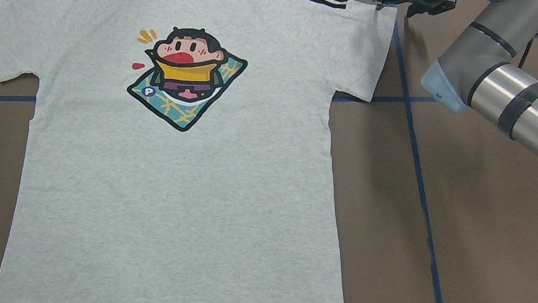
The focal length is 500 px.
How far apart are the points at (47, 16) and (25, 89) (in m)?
0.16
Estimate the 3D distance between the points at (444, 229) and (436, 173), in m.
0.10
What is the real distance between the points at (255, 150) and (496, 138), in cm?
43.4
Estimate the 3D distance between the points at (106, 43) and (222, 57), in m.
0.22
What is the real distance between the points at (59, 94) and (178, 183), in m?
0.27
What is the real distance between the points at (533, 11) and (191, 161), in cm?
53.3
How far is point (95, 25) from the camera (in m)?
0.94
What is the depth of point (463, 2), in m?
0.98
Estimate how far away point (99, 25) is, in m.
0.94
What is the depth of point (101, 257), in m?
0.79
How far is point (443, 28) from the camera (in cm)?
96.3
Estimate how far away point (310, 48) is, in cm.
93.7
